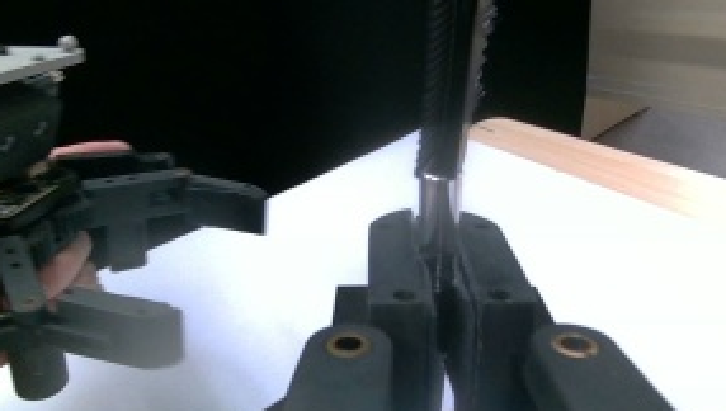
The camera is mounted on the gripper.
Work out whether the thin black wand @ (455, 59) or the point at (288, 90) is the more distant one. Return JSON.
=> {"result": "point at (288, 90)"}
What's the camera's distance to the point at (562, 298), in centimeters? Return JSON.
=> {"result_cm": 34.6}
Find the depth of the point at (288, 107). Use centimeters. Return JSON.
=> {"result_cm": 118.4}
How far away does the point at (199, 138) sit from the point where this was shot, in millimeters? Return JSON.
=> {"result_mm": 1092}
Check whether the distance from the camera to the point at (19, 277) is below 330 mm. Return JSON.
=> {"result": true}
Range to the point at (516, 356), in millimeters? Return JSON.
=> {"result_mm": 75}
